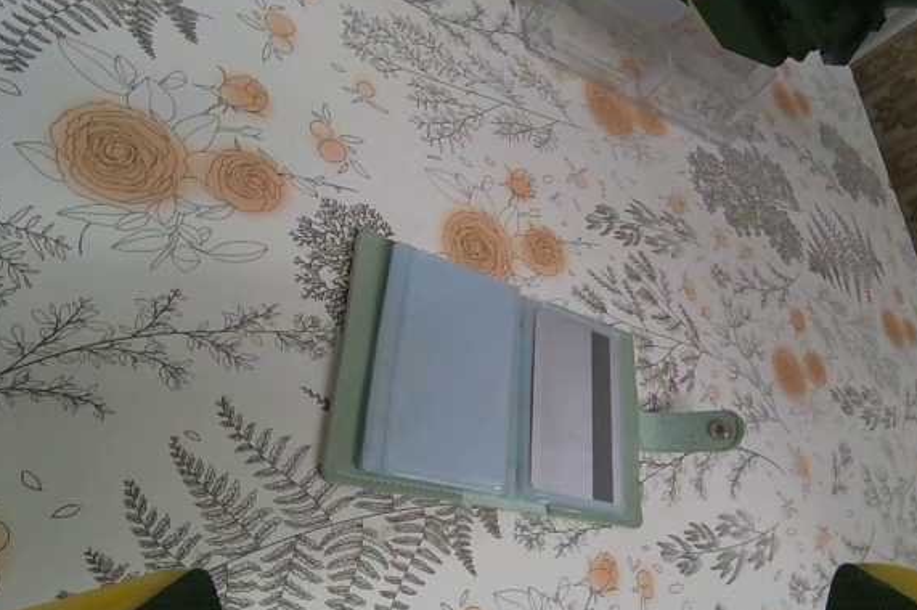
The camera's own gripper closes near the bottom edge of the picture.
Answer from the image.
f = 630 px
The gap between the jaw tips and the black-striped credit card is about 19 cm.
